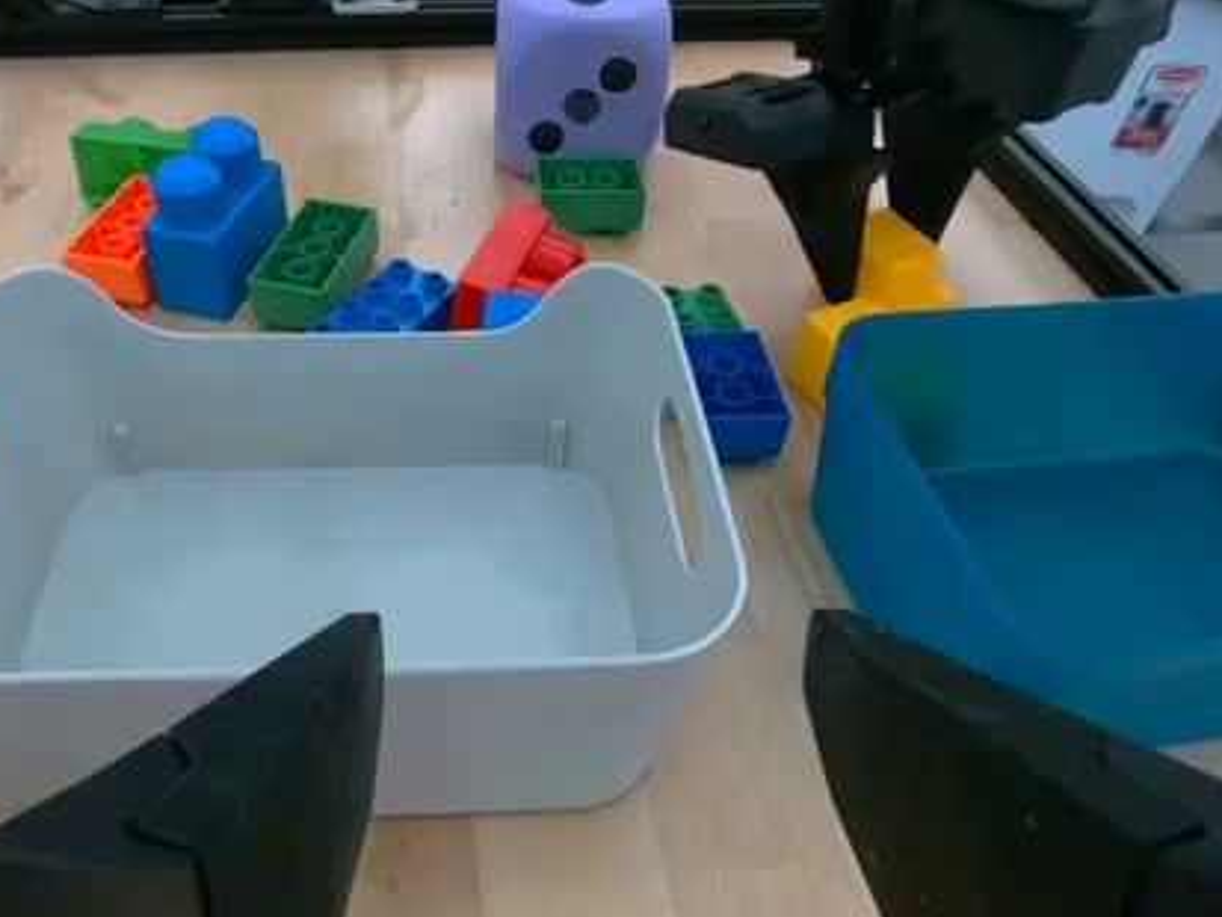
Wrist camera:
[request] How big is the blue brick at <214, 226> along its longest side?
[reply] 7.8 cm, roughly.
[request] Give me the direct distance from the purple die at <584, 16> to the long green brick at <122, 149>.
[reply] 21.2 cm or so.
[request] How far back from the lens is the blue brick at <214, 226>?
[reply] It's roughly 36.7 cm from the lens.
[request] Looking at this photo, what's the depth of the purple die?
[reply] I'd estimate 41.8 cm.
